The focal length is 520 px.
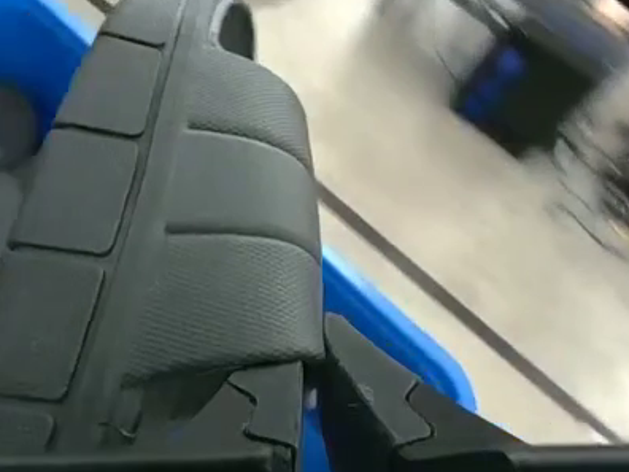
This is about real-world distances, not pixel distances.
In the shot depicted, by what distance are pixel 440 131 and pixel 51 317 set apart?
2561 millimetres

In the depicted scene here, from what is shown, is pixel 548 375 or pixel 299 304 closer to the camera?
pixel 299 304

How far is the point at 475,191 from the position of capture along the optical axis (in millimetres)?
2331

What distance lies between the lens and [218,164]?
96 millimetres

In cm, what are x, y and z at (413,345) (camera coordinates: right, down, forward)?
(7.6, 8.5, 40.6)

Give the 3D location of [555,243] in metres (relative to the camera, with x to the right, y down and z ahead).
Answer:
(1.030, 0.035, 2.322)

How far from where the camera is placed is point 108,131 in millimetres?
94

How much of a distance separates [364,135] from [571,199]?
1.06 m

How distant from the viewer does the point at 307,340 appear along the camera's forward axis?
8.9 centimetres

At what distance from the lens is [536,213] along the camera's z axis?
2.40 m

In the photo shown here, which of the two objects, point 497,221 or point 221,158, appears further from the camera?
point 497,221

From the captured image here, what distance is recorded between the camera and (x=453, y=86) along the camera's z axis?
278.1 centimetres

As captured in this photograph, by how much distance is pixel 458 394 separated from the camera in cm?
39.3

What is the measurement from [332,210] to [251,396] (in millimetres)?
1890

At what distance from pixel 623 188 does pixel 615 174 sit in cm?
9.0

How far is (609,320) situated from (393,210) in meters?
0.97

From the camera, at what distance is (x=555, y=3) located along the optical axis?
2436mm

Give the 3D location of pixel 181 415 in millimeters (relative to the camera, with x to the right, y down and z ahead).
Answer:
(-21, 29, 80)

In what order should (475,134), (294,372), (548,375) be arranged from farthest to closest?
(475,134), (548,375), (294,372)

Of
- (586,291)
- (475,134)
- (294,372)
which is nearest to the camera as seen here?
(294,372)

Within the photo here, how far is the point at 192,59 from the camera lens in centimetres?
10.5

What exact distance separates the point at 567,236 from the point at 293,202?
2.55 metres

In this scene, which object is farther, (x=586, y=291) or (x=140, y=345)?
(x=586, y=291)
